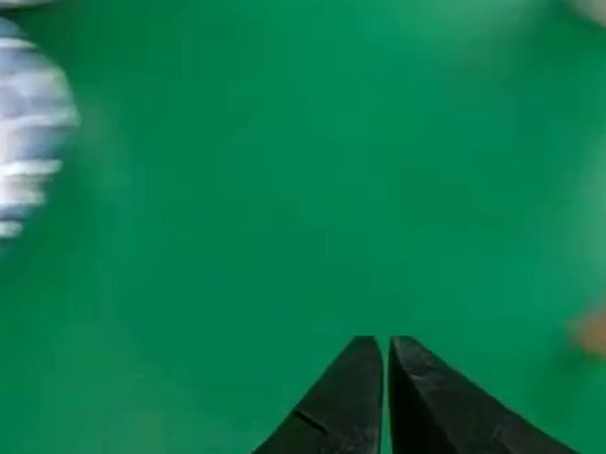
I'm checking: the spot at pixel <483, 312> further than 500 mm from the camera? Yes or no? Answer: no
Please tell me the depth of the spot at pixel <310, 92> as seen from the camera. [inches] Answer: 15
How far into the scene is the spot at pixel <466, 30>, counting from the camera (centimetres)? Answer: 42
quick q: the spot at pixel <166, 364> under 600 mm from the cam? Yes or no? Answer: yes
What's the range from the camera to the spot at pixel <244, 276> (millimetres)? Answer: 322
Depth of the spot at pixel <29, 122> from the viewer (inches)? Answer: 13
